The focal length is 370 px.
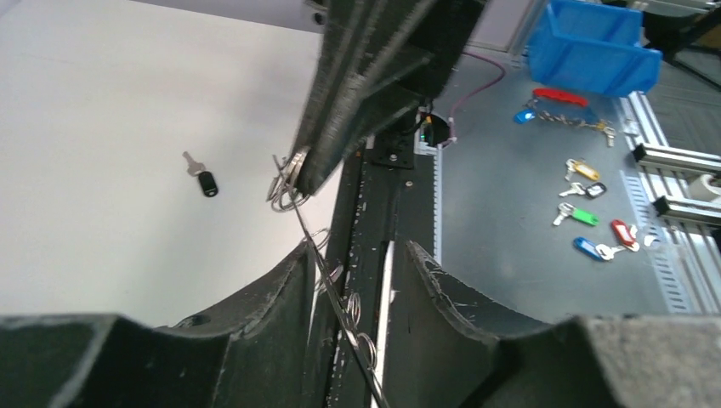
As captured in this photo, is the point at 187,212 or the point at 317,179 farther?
the point at 187,212

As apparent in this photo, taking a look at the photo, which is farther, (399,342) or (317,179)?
(399,342)

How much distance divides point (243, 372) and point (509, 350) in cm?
4.3

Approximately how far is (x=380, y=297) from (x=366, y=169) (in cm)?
21.3

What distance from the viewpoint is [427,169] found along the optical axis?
60.7cm

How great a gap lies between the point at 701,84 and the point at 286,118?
299.8cm

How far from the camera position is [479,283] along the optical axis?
1.655 feet

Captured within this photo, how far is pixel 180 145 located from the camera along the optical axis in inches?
22.88

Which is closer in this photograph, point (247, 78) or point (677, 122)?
point (247, 78)

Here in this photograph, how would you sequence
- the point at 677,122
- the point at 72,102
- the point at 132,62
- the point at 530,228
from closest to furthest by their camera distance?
the point at 530,228
the point at 72,102
the point at 132,62
the point at 677,122

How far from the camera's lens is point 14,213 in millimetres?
487

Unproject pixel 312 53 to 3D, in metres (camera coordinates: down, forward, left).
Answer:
(-0.311, 0.749, 0.102)

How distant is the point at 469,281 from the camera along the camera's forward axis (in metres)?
0.505

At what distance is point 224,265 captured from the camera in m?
0.482

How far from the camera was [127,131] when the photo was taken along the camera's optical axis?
1.921 ft

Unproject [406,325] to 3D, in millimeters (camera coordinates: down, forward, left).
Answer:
(152, 462, -57)

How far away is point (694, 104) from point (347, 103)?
118.70 inches

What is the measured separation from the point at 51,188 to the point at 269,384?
0.611 m

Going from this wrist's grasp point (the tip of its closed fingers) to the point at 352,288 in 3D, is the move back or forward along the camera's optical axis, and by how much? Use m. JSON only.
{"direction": "forward", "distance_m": 0.334}

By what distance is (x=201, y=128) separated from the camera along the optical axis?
1.985 feet

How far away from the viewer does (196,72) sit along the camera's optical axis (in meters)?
0.679

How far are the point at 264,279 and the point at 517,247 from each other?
1.683ft

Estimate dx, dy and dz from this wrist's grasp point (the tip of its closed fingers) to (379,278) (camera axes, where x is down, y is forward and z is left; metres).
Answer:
(0.081, 0.344, -0.025)

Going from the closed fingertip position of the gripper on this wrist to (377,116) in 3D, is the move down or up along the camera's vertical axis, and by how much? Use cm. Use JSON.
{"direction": "up", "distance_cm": 5.6}

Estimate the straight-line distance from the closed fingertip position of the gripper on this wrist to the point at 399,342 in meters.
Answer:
0.340

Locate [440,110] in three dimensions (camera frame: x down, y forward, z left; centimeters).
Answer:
(-17.9, 69.1, -14.9)

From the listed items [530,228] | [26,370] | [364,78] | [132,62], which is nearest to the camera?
[26,370]
